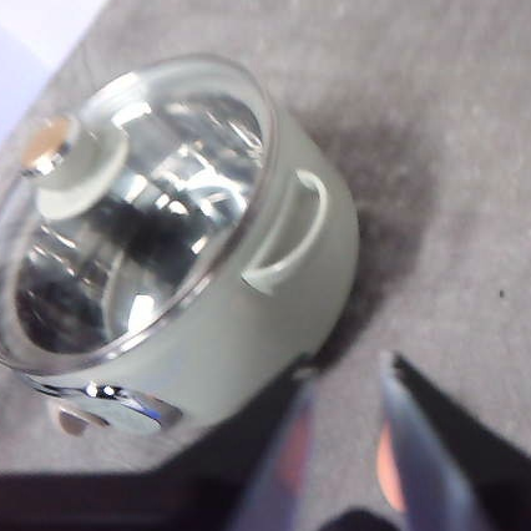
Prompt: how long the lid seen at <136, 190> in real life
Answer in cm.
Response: 23.2

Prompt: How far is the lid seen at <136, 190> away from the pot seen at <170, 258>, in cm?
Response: 6.6

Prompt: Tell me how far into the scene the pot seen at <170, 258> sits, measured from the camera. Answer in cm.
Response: 47.4

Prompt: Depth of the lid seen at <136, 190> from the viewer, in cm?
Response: 43.9

